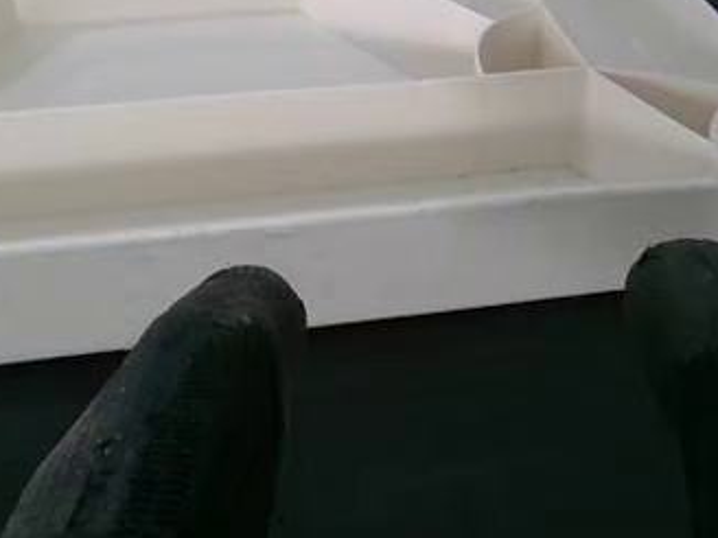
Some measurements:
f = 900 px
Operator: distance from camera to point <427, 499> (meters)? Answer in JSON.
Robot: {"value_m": 0.169}
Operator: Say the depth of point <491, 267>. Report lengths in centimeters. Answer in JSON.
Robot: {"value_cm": 19.1}
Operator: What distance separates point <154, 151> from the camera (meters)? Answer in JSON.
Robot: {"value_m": 0.203}
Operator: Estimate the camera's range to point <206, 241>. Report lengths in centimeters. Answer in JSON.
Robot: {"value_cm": 17.1}
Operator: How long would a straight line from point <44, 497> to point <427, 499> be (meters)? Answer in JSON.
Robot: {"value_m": 0.112}
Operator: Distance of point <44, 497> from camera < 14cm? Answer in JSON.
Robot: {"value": true}
